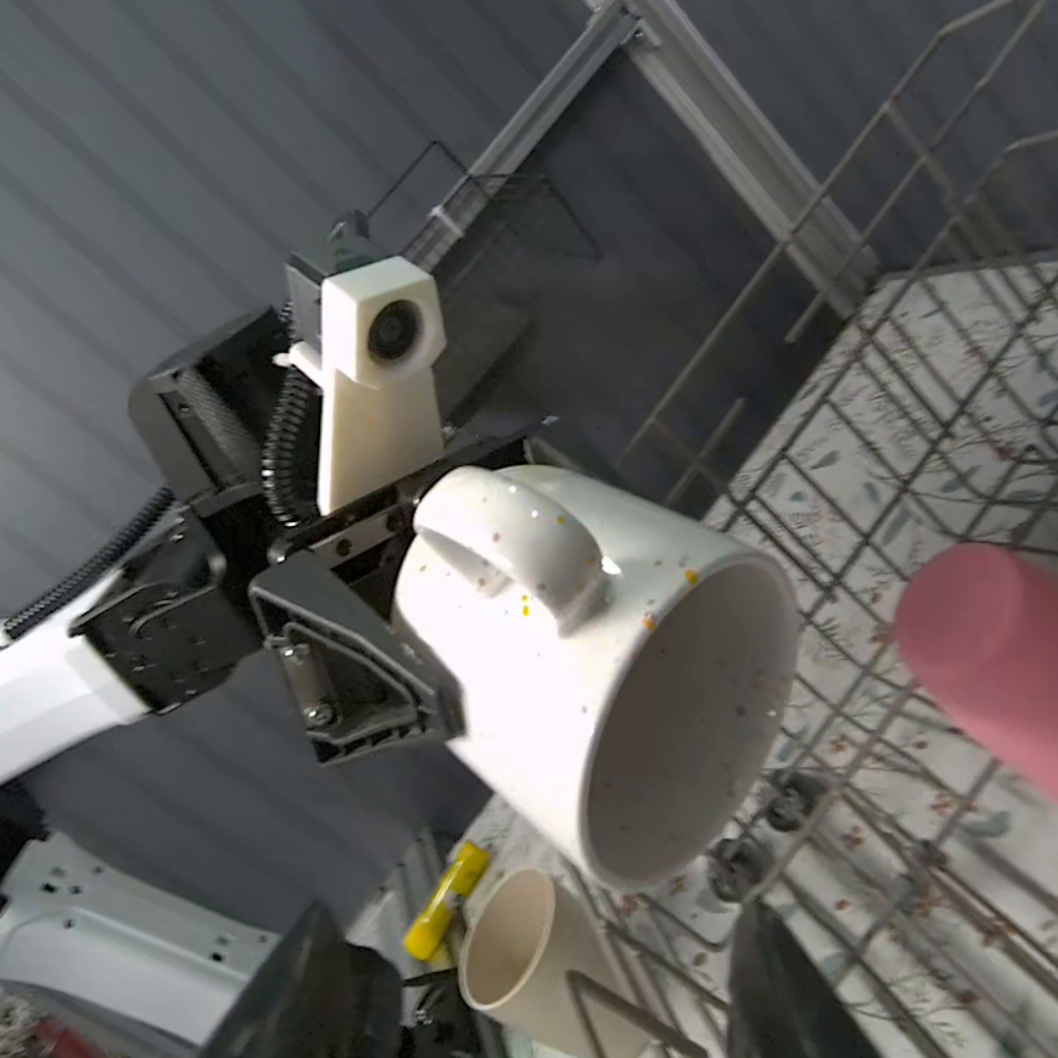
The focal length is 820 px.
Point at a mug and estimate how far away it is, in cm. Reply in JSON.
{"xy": [608, 623], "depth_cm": 18.6}
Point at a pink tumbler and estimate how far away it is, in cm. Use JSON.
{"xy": [1046, 679], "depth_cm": 31.4}
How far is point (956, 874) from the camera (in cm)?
41.3
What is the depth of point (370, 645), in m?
0.225
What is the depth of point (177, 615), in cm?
35.3
